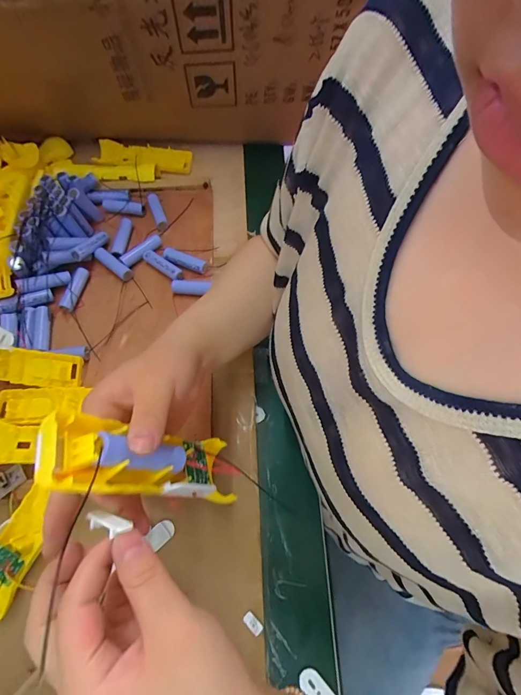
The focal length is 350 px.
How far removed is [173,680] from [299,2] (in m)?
0.640

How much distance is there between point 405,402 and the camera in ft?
0.639

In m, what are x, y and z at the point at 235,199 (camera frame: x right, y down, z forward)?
(-0.042, -0.247, 0.589)

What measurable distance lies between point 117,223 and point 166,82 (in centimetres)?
21.0

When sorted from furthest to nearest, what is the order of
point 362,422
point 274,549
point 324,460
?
point 274,549 → point 324,460 → point 362,422

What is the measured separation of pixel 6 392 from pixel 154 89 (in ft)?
1.546

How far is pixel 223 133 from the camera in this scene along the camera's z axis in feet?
2.007

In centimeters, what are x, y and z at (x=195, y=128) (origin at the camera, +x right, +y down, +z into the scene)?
(-11.0, -37.2, 59.9)

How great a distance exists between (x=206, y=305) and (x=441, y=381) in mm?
219

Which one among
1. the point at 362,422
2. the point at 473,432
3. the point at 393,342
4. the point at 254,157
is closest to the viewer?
the point at 473,432

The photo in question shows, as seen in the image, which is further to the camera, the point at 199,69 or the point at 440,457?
the point at 199,69

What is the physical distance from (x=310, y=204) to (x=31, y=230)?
15.58 inches

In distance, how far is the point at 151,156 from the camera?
60.2cm

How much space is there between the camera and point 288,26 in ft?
1.491

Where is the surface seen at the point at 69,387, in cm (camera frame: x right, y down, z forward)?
(-23.1, 4.9, 42.6)

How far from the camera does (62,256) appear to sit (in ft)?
1.584

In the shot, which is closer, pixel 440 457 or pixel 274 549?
pixel 440 457

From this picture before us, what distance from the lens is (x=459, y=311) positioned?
0.582 feet

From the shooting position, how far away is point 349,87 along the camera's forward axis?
0.725 feet

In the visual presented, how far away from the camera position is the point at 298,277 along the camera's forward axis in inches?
11.00

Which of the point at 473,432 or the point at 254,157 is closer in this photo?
the point at 473,432

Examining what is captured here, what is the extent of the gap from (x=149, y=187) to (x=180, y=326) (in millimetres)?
375

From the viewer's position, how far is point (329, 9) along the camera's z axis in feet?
1.460
